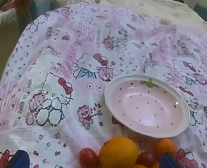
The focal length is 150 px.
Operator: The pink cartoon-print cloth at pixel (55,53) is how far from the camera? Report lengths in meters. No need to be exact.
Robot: 0.43 meters
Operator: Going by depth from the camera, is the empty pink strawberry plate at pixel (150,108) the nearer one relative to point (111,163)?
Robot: Nope
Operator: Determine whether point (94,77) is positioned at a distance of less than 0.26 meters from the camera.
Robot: Nope
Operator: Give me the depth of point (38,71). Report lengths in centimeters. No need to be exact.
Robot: 36 centimeters
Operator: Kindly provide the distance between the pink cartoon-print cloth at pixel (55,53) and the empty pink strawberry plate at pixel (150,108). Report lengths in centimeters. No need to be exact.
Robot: 30 centimeters
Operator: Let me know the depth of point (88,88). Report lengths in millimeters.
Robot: 343 millimeters
